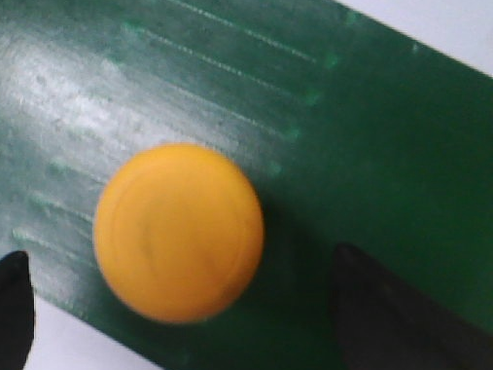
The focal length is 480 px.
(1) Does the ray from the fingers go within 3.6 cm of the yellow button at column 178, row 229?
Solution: yes
